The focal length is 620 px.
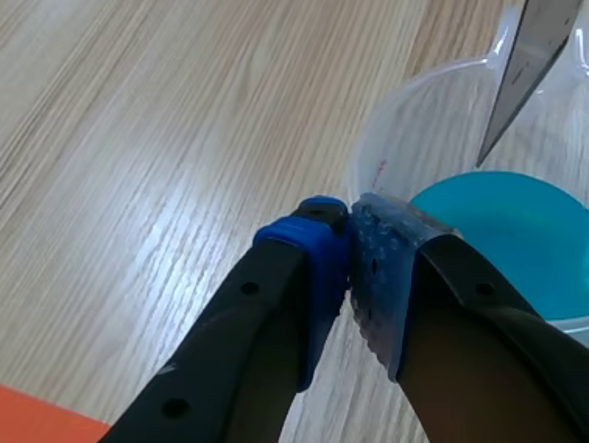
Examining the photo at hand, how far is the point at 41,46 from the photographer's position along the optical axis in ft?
1.215

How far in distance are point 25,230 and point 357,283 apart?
0.740 ft

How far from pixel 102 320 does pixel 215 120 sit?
0.376 ft

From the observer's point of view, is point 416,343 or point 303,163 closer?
point 416,343

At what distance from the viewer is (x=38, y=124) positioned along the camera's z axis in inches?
13.14

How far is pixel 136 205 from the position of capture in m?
0.293

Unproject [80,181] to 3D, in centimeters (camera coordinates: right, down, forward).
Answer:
(-10.7, -2.0, 30.7)

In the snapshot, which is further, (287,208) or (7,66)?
(7,66)

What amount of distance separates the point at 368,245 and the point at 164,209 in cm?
19.0

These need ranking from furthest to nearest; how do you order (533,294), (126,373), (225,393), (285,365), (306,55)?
(306,55), (126,373), (533,294), (285,365), (225,393)

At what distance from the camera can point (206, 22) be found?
0.357 meters

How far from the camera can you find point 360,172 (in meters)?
0.183

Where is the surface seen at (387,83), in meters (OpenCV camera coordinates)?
(0.047, -0.070, 0.309)

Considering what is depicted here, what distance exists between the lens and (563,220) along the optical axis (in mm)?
220

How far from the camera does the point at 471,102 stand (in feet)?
0.659

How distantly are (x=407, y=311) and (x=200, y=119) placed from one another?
0.773ft

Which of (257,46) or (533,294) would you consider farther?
(257,46)

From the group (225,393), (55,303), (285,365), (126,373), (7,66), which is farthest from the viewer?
(7,66)

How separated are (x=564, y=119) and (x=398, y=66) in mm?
130

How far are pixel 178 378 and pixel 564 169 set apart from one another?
0.181 meters

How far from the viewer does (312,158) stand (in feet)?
0.956

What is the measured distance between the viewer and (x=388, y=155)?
0.660 ft

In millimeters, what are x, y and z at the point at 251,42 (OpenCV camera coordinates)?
(-24, -101, 341)
